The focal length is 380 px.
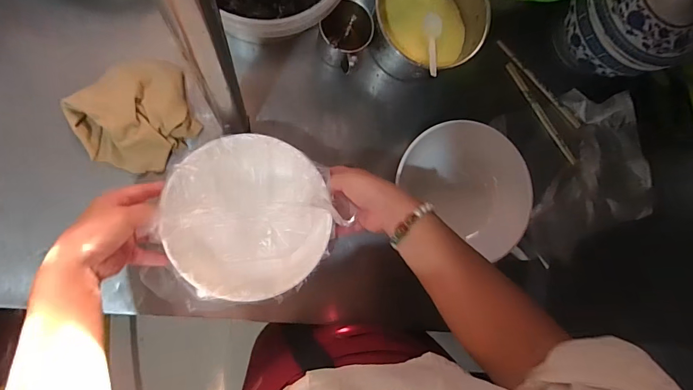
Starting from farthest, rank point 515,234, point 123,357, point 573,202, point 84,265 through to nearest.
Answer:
point 123,357 > point 573,202 > point 515,234 > point 84,265

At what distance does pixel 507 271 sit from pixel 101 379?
20.77 inches

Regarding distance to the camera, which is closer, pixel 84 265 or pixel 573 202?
pixel 84 265

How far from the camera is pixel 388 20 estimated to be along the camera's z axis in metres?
0.555

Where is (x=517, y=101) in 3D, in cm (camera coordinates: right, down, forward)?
(27.1, -14.8, 60.1)

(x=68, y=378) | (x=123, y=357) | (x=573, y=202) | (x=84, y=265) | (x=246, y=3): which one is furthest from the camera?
(x=123, y=357)

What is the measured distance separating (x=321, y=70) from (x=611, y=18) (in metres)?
0.398

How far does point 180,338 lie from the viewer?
1207mm

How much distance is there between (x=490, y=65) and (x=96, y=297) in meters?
0.607

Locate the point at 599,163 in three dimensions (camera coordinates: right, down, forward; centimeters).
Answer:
(40.7, -5.0, 61.1)

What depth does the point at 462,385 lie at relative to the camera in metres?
0.255

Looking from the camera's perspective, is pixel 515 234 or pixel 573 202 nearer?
pixel 515 234

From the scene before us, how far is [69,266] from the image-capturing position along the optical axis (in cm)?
34.3

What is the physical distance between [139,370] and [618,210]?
134.5 centimetres

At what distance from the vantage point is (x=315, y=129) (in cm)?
54.9

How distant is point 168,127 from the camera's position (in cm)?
48.5

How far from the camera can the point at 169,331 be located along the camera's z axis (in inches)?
47.37

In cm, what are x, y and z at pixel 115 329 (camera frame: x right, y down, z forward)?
(-71.4, 41.6, 117.1)

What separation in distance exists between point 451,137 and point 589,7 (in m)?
0.249

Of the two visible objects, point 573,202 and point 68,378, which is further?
point 573,202

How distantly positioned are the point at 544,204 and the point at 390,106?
0.954ft

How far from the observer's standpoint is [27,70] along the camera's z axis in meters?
0.471

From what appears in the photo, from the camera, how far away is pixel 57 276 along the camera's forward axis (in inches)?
13.15
